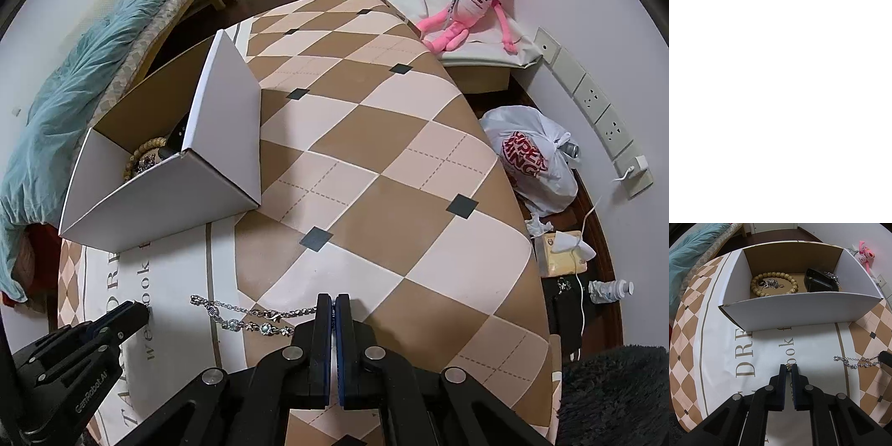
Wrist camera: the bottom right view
**What depth does the camera see the tablecloth at (721, 353) at?**
14.0 cm

**Tell me how far into the scene the open white cardboard box at (796, 308) sits, measured from the camera.**
10.0 cm

**Roughly how far is the tablecloth at (721, 353) from the spot at pixel (815, 342) in the actual scene?**
13.8 cm

